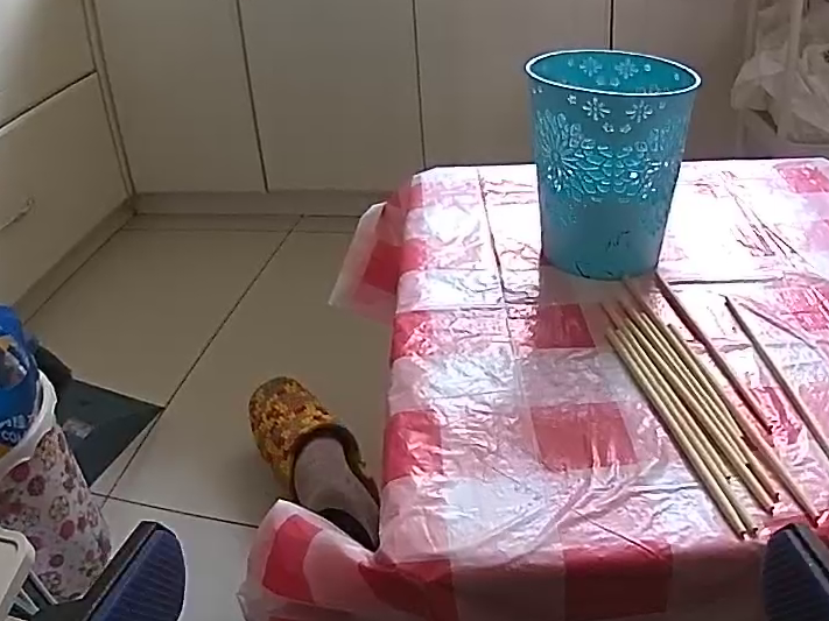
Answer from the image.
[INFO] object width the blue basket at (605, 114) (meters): 0.11
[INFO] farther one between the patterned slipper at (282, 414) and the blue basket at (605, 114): patterned slipper
